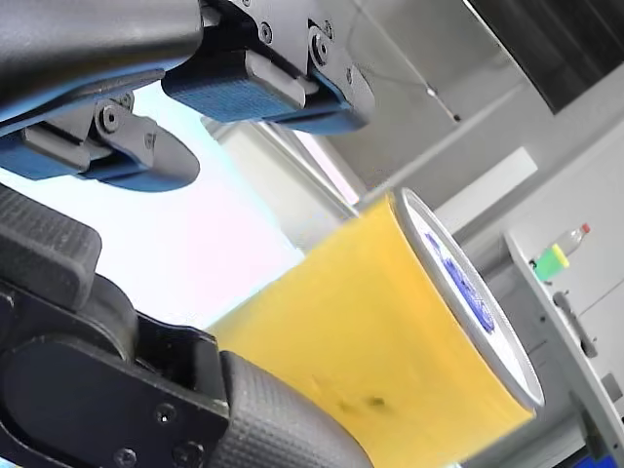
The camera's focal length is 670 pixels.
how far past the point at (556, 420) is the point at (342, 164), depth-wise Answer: 0.47 m
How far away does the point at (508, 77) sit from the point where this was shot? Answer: 2.47 m
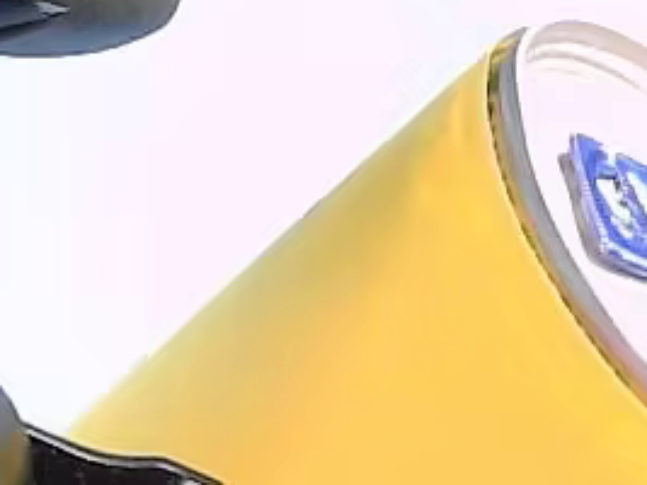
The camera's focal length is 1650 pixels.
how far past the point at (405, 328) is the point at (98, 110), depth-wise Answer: 0.19 m
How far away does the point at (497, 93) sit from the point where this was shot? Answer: 0.14 m
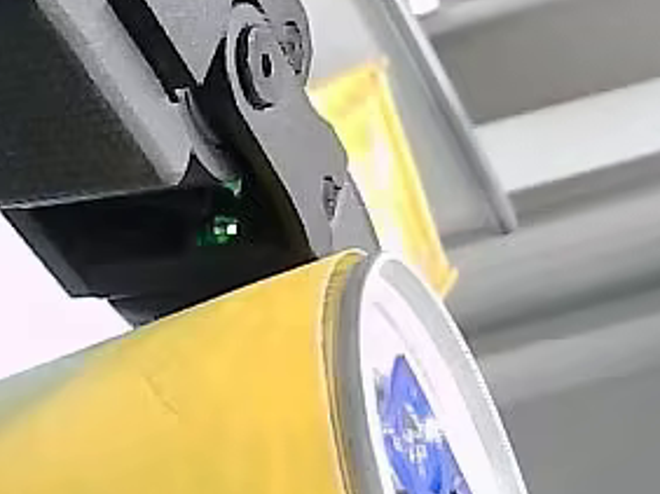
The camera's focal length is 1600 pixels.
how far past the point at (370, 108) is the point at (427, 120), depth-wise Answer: 0.48 m
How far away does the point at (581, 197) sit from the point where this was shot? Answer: 2.69 m
